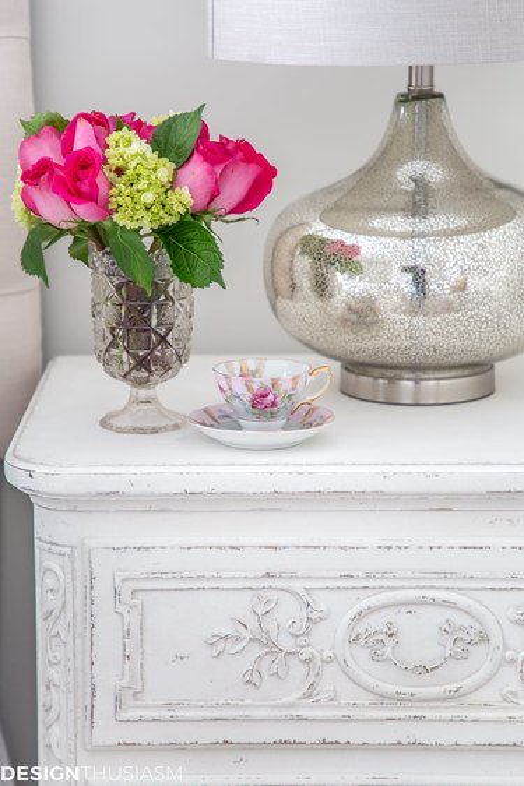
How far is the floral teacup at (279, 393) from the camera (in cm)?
189.0
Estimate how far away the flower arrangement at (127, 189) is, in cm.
184.7
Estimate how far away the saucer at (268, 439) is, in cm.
188.0
